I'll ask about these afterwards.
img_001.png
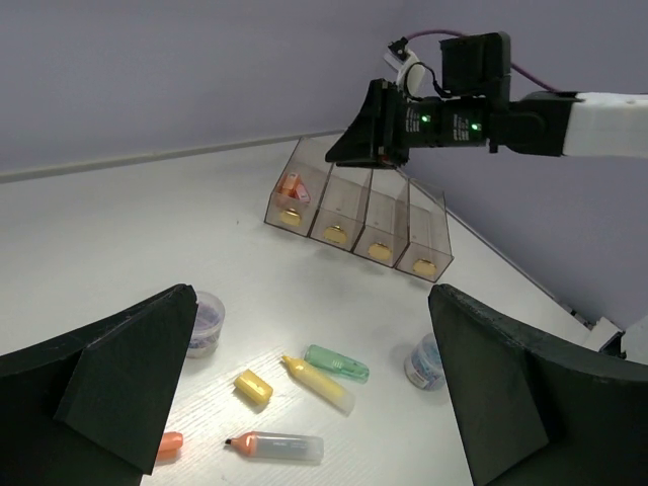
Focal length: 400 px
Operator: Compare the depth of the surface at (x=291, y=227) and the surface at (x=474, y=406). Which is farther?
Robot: The surface at (x=291, y=227) is further away.
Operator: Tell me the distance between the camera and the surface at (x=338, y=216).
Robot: 63.1 centimetres, roughly.
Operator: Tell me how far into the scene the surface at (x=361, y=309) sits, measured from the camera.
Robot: Maybe 59.2 centimetres.
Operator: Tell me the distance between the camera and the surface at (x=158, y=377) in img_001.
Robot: About 12.0 centimetres from the camera.
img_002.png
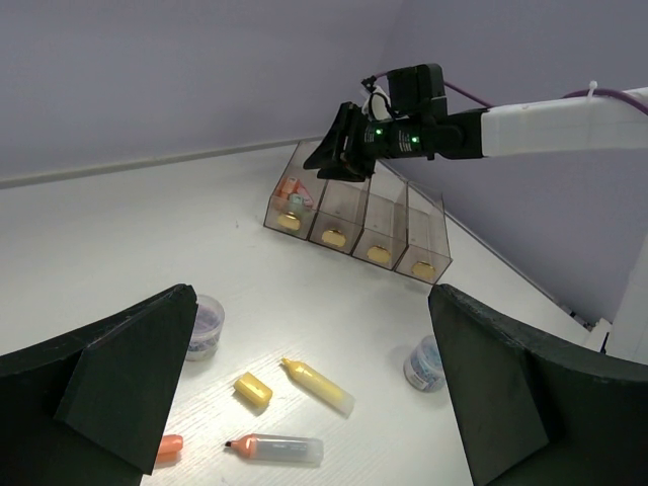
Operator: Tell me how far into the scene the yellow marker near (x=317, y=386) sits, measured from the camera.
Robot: I'd say 47.1 centimetres.
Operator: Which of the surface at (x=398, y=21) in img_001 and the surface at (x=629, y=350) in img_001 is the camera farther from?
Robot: It would be the surface at (x=398, y=21) in img_001.
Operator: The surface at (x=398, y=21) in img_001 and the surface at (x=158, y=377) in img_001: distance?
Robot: About 98.1 centimetres apart.
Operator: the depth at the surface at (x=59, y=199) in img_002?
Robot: Its depth is about 56.6 centimetres.
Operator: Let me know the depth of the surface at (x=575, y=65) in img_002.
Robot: The depth is 68.2 centimetres.
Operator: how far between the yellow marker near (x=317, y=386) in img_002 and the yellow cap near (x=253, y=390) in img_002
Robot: Approximately 7.8 centimetres.
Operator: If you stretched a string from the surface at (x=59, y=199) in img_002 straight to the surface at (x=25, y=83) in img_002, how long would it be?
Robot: Roughly 15.8 centimetres.
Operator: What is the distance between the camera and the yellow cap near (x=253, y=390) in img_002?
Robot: Its depth is about 43.8 centimetres.
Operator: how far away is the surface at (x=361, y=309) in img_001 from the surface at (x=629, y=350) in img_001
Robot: Roughly 33.2 centimetres in a straight line.
